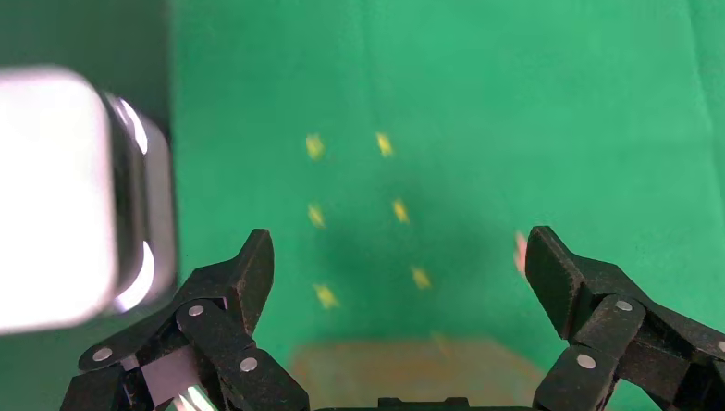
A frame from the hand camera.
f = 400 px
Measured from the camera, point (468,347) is 37 cm away.
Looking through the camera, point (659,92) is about 39 cm away.
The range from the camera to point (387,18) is 41 cm.
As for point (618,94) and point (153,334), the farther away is point (618,94).
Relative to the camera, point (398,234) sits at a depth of 39 cm.
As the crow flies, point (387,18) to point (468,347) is 33 cm.
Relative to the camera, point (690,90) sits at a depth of 39 cm.
